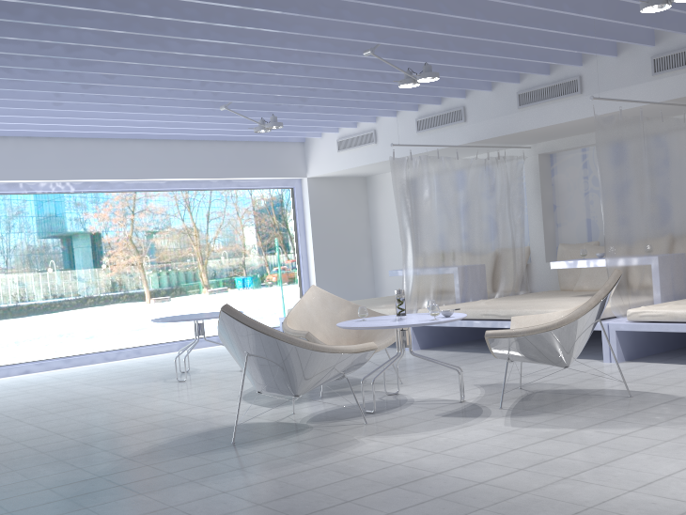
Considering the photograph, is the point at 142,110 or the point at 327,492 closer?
the point at 327,492

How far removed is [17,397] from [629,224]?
514 cm

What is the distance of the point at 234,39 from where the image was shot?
223 inches

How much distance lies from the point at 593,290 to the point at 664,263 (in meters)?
1.65

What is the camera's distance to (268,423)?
4.96 m

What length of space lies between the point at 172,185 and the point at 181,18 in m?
4.87

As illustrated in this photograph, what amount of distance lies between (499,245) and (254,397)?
389 cm

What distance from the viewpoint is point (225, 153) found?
33.0 feet

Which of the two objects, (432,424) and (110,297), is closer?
(432,424)

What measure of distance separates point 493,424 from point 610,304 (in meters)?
2.22

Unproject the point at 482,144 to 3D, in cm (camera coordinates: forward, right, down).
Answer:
(881, 146, -118)

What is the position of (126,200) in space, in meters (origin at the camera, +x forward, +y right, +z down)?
(11.13, -2.90, -0.76)

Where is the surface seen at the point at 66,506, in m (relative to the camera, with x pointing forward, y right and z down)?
(3.49, -1.18, 1.06)

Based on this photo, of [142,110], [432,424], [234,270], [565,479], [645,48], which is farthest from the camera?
[234,270]

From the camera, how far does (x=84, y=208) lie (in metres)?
10.8

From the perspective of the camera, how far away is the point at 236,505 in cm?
332

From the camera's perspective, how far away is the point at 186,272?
11.6 metres

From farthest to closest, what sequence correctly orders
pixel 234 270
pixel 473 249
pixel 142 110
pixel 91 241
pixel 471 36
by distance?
pixel 234 270 → pixel 91 241 → pixel 473 249 → pixel 142 110 → pixel 471 36

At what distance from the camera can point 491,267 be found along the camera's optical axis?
872 cm

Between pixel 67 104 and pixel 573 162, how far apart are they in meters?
5.19

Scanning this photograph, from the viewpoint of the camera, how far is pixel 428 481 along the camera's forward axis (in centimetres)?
345

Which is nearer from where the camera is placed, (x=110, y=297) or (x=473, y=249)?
(x=473, y=249)

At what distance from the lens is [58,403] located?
6393 mm
